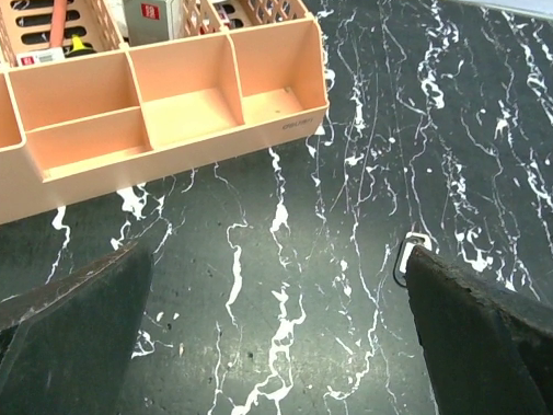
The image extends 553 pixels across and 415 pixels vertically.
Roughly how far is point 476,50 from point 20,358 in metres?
0.59

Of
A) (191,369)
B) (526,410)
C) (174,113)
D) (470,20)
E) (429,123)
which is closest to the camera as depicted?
(526,410)

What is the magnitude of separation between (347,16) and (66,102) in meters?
0.35

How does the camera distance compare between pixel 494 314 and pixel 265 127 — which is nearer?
pixel 494 314

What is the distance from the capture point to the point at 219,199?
1.215ft

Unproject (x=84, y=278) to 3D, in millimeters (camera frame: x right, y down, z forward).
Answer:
(-46, 17, 104)

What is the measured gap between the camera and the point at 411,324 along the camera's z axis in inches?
13.92

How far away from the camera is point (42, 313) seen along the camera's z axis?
0.08 metres

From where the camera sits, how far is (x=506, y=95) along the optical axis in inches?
20.02

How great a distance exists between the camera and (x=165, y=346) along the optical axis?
310mm

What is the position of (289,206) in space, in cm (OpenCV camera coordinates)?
(1.2, -0.1, 38.1)

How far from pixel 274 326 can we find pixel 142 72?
0.22 m

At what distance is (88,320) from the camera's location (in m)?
0.10

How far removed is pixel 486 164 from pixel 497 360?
41.5 centimetres

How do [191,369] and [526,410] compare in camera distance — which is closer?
[526,410]

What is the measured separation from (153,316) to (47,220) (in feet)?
0.37

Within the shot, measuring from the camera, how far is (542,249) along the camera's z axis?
0.42 metres

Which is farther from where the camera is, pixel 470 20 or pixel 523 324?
pixel 470 20

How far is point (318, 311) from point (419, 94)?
0.28 meters

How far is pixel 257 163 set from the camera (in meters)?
0.40

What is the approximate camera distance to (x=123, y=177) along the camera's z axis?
0.34 m

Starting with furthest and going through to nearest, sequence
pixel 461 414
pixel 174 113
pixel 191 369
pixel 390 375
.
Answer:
1. pixel 174 113
2. pixel 390 375
3. pixel 191 369
4. pixel 461 414

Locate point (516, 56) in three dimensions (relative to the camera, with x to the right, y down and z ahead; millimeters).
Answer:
(314, -198, 548)
